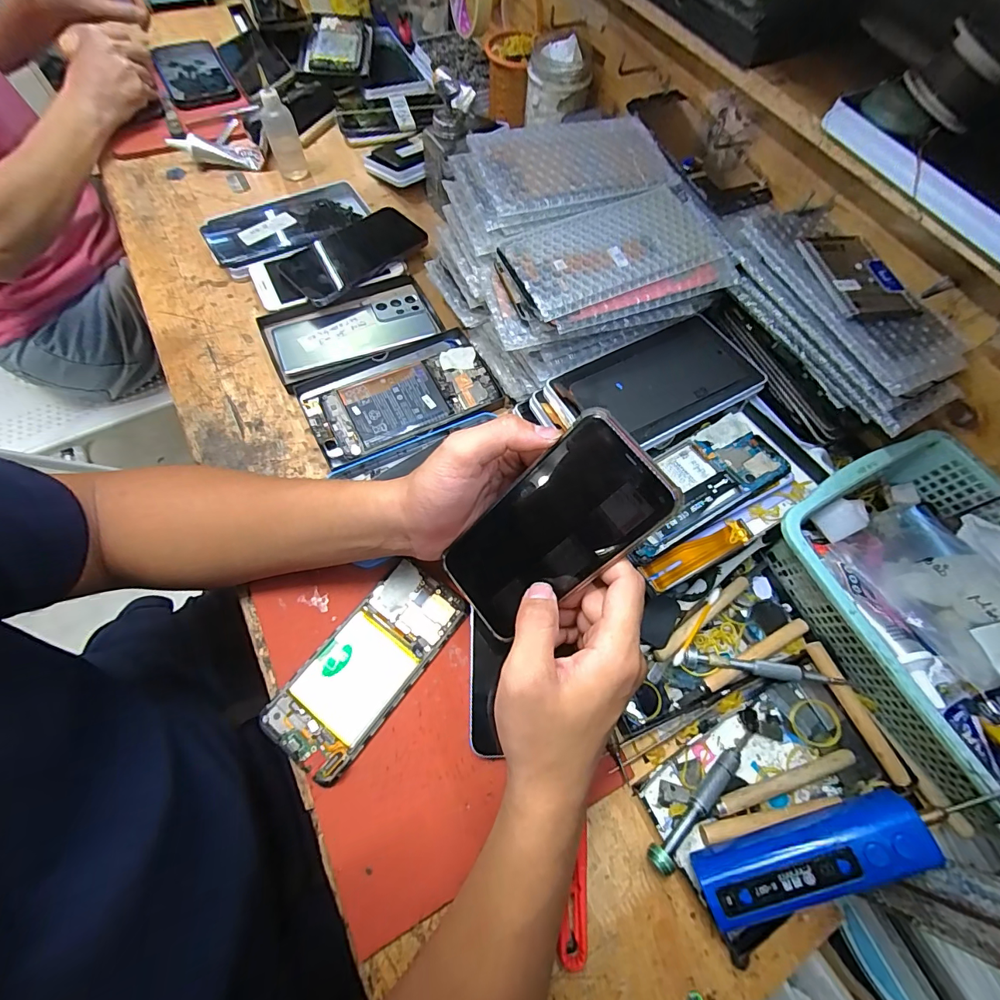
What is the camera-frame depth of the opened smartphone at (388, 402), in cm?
41.4
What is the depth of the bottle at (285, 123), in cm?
54.1
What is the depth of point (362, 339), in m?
0.46
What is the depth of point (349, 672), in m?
0.32
